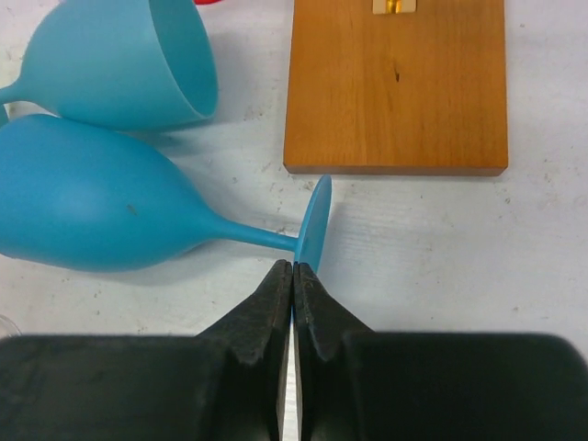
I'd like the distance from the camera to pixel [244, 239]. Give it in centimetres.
roughly 20.8 centimetres

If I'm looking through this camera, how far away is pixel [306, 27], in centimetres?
roughly 24.0 centimetres

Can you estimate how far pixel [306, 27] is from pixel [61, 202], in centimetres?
roughly 16.8 centimetres

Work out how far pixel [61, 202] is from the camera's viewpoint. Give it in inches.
roughly 7.5 inches

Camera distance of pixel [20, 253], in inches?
roughly 8.1 inches

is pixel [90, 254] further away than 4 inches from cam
yes

